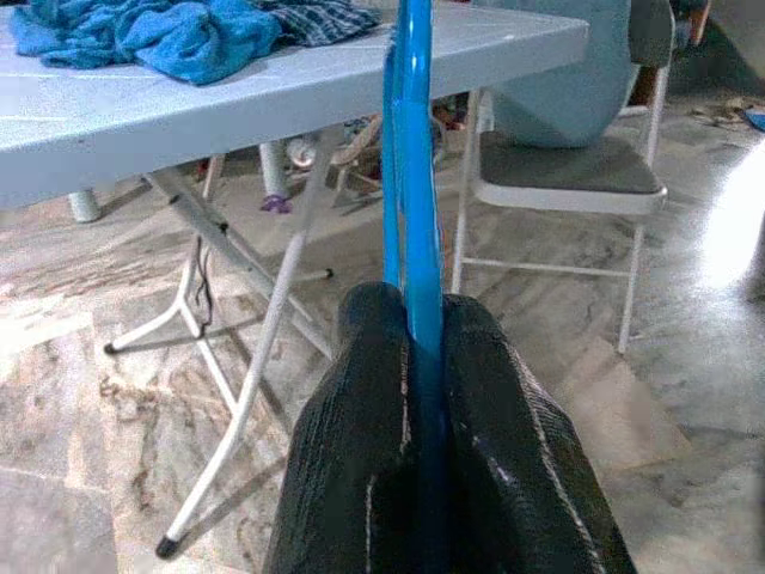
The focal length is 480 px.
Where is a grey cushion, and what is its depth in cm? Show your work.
Position in the image: (606, 166)
Edge pixels: (481, 157), (647, 166)
Size in pixels = sqrt((647 - 481)^2 + (166 - 157)^2) = 166 px
True size ≈ 35.3 cm
Distance from the camera = focal length * true size / size in pixels = 480 * 35.3 / 166 = 102.1 cm
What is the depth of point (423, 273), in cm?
8.6
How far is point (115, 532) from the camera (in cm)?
82.9
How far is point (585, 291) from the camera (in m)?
1.318
